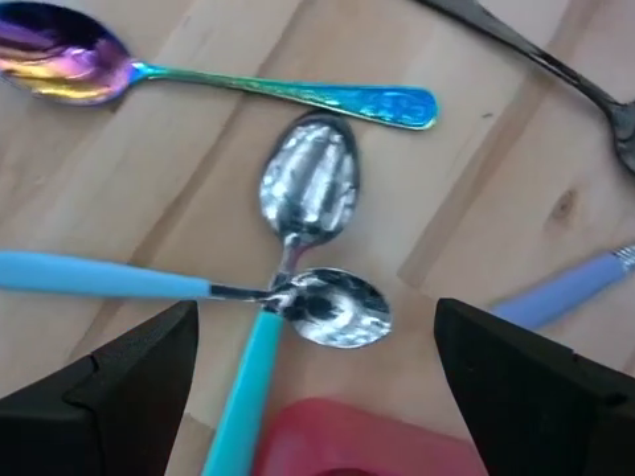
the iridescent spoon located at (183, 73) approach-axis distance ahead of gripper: 3.4 inches
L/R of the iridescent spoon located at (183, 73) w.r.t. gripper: left
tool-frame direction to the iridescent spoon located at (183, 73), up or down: up
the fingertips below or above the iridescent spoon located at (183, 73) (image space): below
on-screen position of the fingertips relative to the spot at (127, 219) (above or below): below
